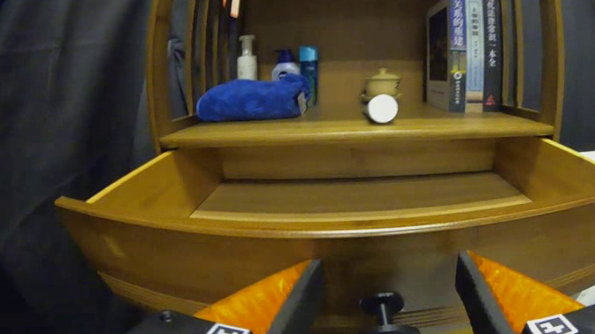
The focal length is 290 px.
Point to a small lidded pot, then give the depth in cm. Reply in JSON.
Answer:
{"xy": [382, 81], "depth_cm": 54.9}

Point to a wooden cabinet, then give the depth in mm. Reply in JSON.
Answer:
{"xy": [352, 39], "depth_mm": 618}

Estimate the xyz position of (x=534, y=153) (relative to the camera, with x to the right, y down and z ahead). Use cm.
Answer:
(32.2, -1.7, 30.2)

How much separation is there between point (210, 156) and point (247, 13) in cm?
43.6

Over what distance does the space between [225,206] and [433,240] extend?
34.9 centimetres

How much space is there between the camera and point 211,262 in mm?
168

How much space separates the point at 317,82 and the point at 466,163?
380mm

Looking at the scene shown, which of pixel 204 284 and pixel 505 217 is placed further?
pixel 204 284

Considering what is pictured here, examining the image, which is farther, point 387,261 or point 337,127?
point 337,127

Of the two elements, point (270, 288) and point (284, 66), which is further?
point (284, 66)

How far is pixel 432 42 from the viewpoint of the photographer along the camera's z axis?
50.8cm

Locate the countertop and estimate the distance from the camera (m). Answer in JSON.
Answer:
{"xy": [432, 127], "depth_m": 0.324}

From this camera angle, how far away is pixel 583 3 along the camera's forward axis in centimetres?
50.9

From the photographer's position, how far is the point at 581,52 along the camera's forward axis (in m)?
0.59

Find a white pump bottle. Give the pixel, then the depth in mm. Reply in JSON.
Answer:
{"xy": [246, 58], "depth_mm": 617}

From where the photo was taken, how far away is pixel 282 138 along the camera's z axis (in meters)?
0.35

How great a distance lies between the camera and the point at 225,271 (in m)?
0.17

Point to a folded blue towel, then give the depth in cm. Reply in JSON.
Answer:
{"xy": [251, 100], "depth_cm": 45.7}

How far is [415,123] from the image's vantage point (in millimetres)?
364

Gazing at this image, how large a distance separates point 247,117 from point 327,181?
17.9 cm

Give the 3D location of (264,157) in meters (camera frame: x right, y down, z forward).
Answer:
(-0.057, -0.017, 0.494)

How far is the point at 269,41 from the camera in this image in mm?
648
